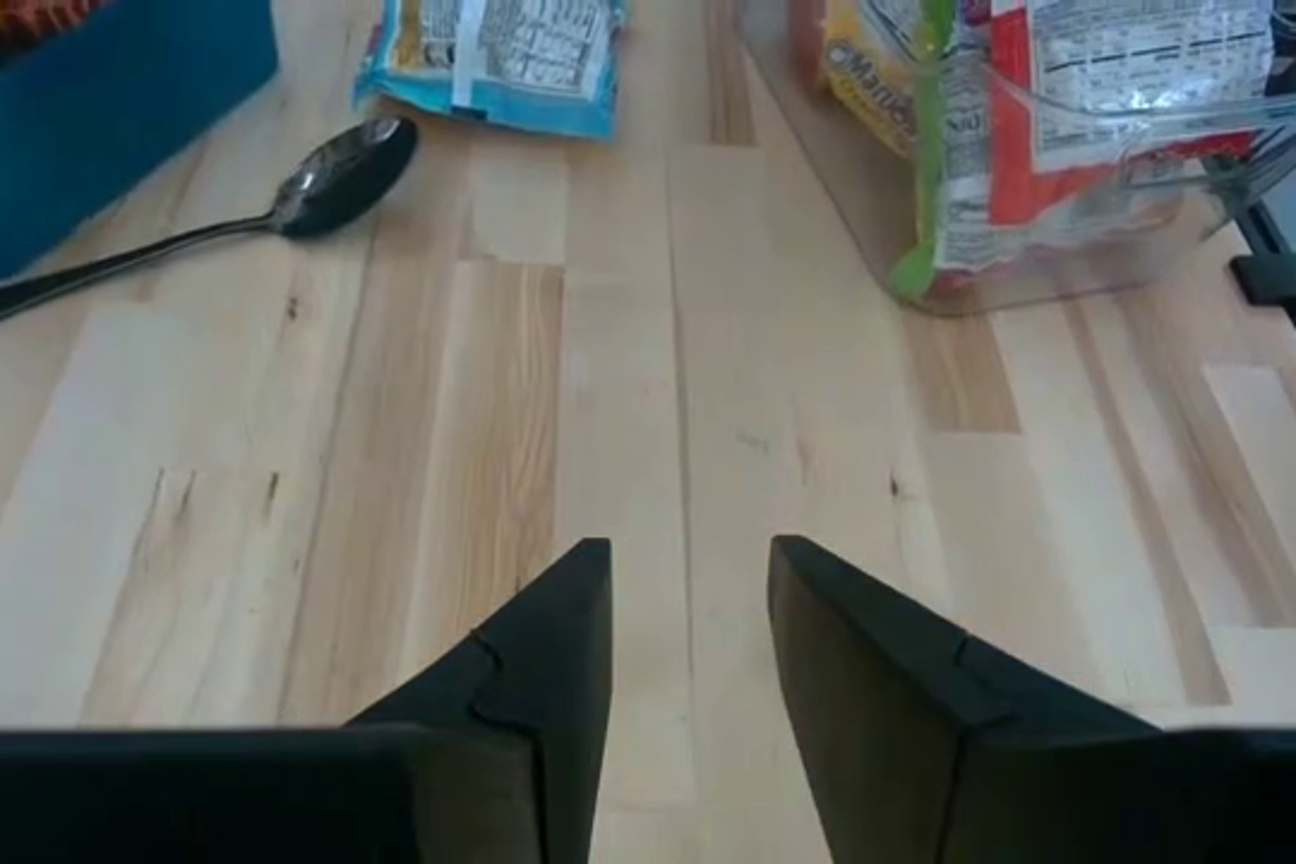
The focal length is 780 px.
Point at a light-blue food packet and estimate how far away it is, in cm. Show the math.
Position in the image: (495, 61)
Opposite edges: (371, 46), (615, 70)
Span in the image = √((615 - 371)² + (70 - 46)²) = 245 px
Real span ≈ 10.8 cm
Depth = focal length · real span / span in the image = 780 · 10.8 / 245 = 34.4 cm
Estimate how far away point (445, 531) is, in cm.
25.7
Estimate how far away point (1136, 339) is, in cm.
32.7
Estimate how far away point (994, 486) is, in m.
0.285
